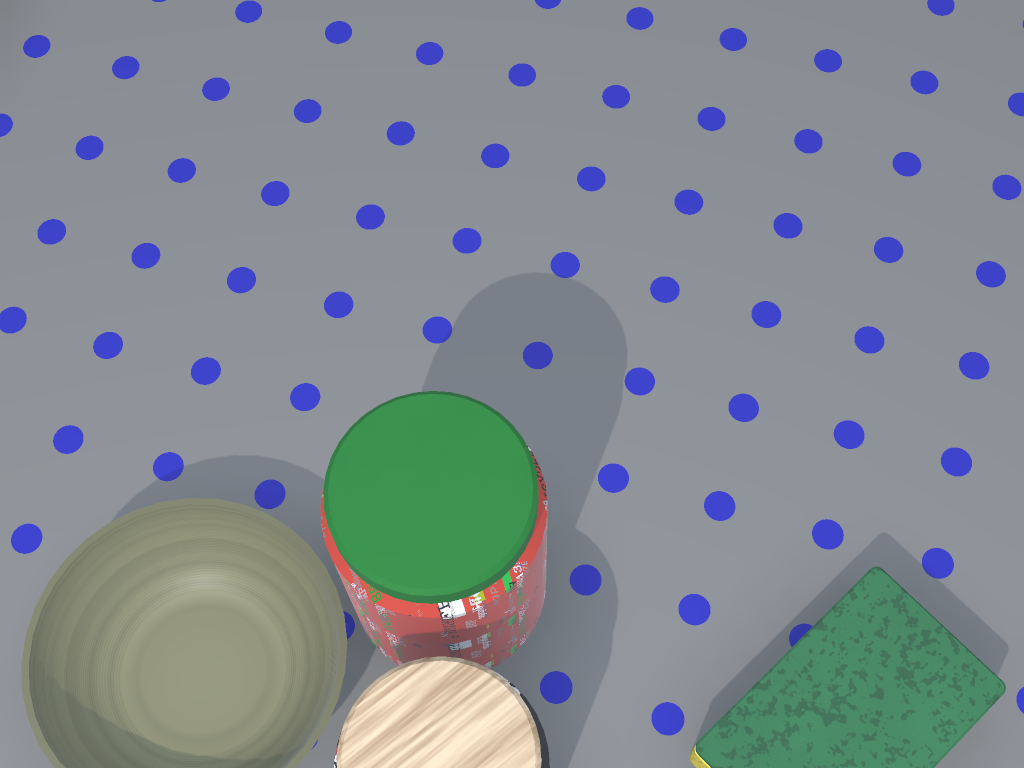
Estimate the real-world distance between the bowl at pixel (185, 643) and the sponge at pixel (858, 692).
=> 28.8 cm
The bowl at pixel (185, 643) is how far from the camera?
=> Looks like 66.0 cm.
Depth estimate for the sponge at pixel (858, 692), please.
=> 62.0 cm from the camera.
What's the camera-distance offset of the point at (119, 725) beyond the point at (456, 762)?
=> It's 11.0 cm farther away.
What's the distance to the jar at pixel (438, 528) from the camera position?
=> Depth: 54.2 cm.
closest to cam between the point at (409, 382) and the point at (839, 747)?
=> It looks like the point at (839, 747) is nearer.
